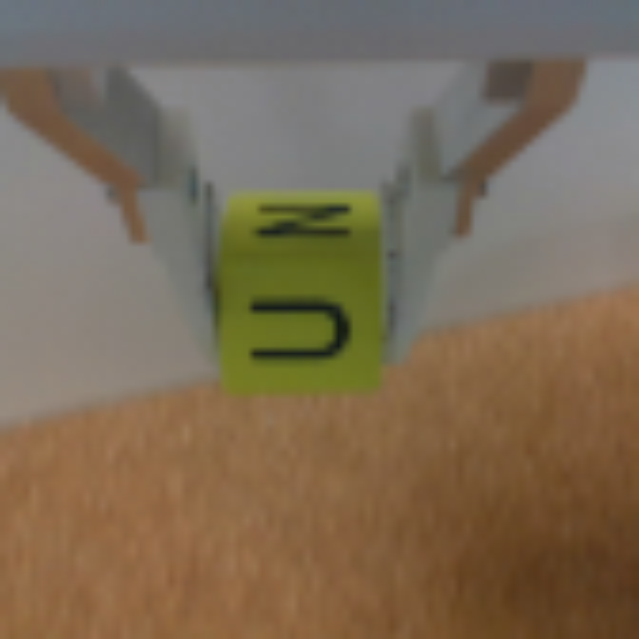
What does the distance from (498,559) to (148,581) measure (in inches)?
6.27

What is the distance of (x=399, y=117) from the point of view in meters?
0.363

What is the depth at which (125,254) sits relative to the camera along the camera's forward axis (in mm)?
365

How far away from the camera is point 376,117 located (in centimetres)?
36.1

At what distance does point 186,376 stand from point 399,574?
156mm

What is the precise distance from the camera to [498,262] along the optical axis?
424 millimetres

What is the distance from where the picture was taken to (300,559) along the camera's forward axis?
37.0 cm

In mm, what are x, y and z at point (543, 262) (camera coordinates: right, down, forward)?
(116, -31, 432)

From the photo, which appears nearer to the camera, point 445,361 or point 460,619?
point 460,619

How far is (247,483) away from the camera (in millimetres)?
398

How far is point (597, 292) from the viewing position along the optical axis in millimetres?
454

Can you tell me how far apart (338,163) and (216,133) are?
0.194 feet

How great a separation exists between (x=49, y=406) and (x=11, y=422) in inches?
0.86

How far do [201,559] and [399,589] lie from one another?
3.63 inches

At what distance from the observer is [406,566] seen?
0.364 metres

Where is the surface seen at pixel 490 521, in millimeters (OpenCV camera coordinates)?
(76, 94, 376)

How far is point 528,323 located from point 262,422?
15.8 cm

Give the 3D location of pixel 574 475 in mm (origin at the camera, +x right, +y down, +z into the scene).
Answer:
(119, 75, 388)

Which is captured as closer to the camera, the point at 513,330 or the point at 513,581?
the point at 513,581

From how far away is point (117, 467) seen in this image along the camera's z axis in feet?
1.338
